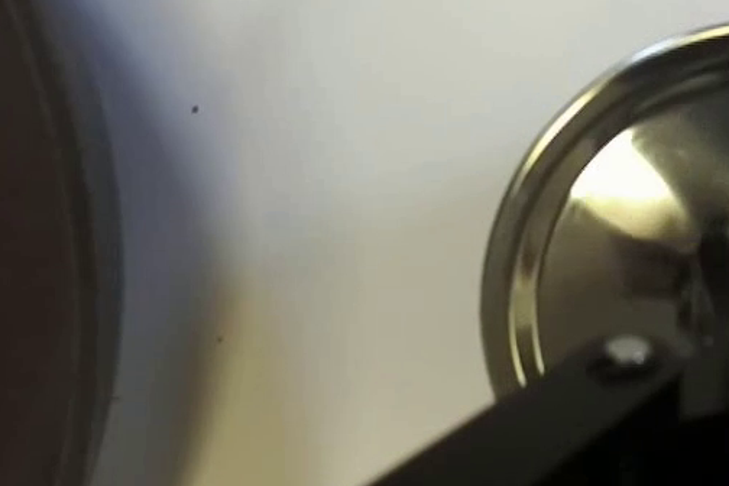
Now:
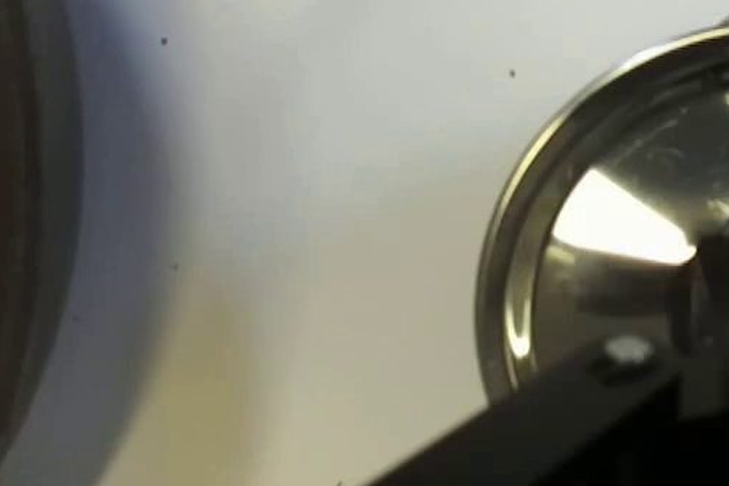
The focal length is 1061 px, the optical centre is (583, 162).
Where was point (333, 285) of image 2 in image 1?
[380, 339]
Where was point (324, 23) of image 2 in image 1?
[356, 78]
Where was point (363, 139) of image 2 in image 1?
[403, 191]
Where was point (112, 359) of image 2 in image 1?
[154, 431]
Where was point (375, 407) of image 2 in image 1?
hidden
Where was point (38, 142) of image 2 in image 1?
[91, 225]
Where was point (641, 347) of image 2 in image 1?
on the gripper
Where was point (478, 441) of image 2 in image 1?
on the gripper
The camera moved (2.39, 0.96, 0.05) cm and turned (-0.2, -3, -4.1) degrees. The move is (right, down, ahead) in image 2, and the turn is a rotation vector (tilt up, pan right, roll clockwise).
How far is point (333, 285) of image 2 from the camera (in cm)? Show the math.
Match in image 1: (380, 339)
Lens distortion: small
With the camera's turn undone = (380, 339) rotated by (0.2, 3, 4.1) degrees = (425, 321)
Parallax in x = 425 - 333 = 92 px
Pixels from centre = 425 - 583 = -158 px
Depth = (focal length * move right - pixels from centre * move ahead) / parallax = (1061 * 2.39 - (-158) * 0.05) / 92 = (2535.79 - (-7.9)) / 92 = 2543.69 / 92 = 27.6 cm
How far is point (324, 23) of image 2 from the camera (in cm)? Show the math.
Match in image 1: (356, 78)
Lens distortion: small
With the camera's turn undone = (356, 78) rotated by (0.2, 3, 4.1) degrees = (420, 61)
Parallax in x = 420 - 324 = 96 px
Pixels from centre = 420 - 583 = -163 px
Depth = (focal length * move right - pixels from centre * move ahead) / parallax = (1061 * 2.39 - (-163) * 0.05) / 96 = (2535.79 - (-8.15)) / 96 = 2543.94 / 96 = 26.5 cm
